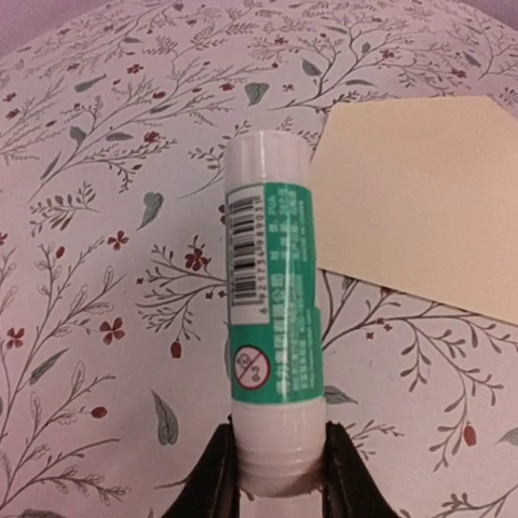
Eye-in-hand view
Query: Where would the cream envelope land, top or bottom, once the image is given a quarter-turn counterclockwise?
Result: top
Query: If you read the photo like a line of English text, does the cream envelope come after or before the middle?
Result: after
